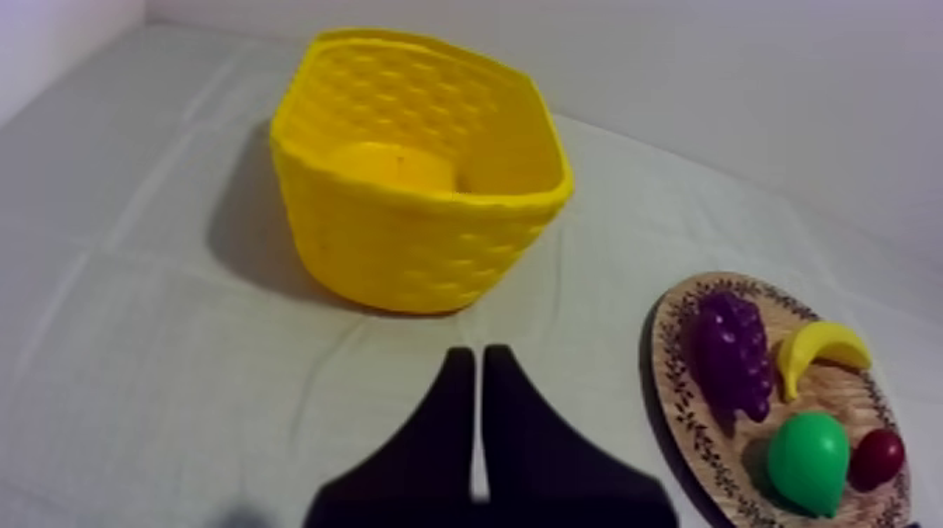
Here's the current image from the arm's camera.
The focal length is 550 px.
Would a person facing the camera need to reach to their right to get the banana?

No

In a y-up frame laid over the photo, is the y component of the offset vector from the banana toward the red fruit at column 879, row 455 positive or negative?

Negative

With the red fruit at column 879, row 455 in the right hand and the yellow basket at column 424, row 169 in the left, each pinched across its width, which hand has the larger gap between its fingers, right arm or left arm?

Left arm

